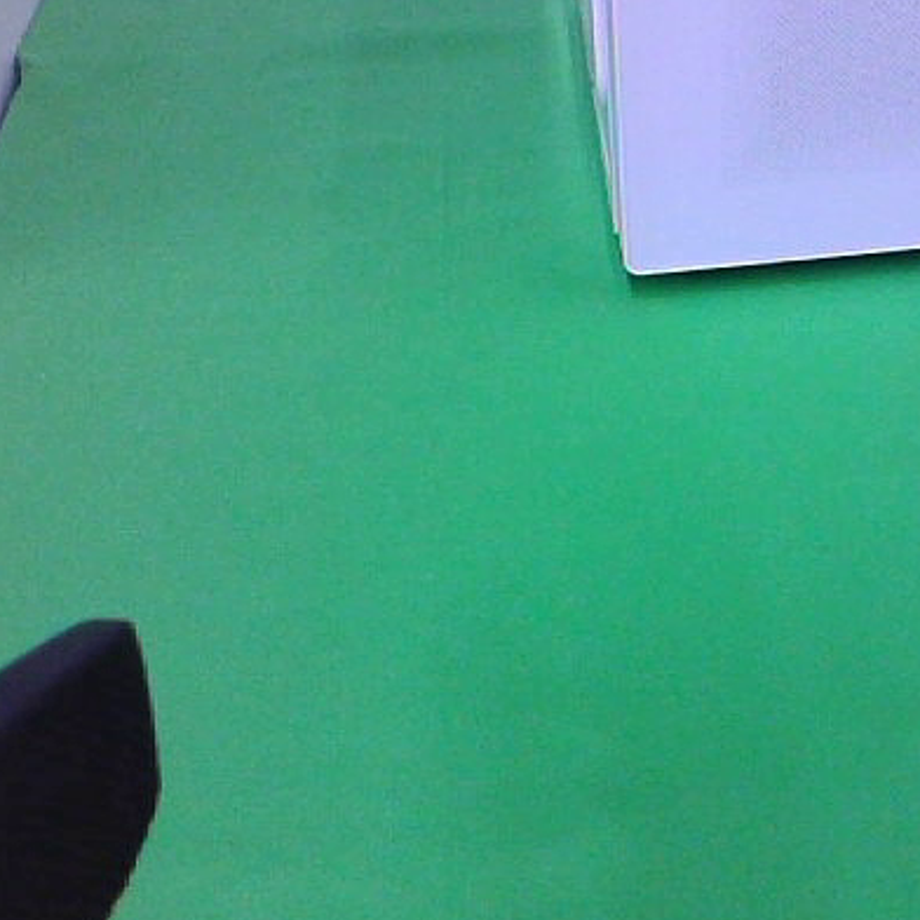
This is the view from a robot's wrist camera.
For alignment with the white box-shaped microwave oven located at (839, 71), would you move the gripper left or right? right
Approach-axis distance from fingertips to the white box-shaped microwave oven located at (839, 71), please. 38.6 cm
